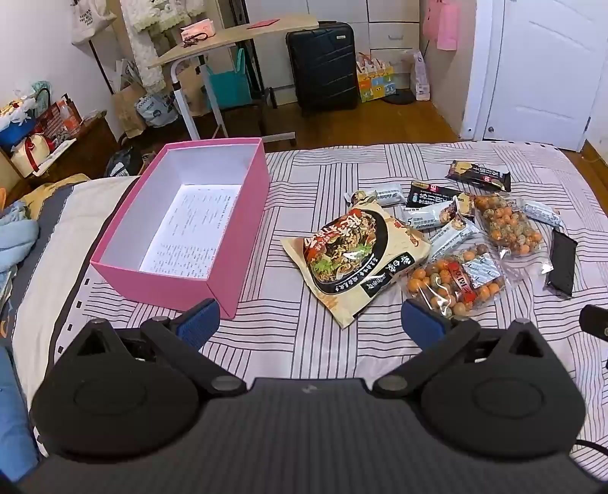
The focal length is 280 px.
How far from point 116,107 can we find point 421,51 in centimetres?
202.4

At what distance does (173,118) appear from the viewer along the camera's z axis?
1.489m

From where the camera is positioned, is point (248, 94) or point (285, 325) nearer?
point (285, 325)

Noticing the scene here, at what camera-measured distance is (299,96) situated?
1526 mm

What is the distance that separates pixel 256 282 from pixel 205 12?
171.5cm

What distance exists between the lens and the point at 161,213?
50.8cm

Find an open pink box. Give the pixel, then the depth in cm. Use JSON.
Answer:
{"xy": [243, 236], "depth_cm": 40.9}

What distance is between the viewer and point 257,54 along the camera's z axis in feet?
4.754

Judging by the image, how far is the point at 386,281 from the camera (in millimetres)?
345

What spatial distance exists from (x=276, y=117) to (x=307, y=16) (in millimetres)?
813

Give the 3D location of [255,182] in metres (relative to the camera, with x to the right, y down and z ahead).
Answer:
(-0.085, -0.087, 0.456)

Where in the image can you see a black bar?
(562, 262)

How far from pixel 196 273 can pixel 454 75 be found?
154.0cm

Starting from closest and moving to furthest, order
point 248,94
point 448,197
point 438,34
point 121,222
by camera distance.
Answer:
point 121,222
point 448,197
point 438,34
point 248,94

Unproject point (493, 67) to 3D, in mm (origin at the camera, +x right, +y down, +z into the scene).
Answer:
(897, -807, 962)

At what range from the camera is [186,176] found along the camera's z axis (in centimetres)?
55.5

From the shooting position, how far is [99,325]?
74 millimetres

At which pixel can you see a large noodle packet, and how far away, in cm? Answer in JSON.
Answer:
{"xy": [353, 258], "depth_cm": 36.5}

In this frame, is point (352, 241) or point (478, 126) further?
point (478, 126)

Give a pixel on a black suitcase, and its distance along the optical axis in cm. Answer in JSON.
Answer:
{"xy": [323, 65], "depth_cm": 136.3}

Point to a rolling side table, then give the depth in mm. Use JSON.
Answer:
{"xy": [228, 42], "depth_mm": 744}

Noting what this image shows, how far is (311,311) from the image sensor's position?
36.6cm
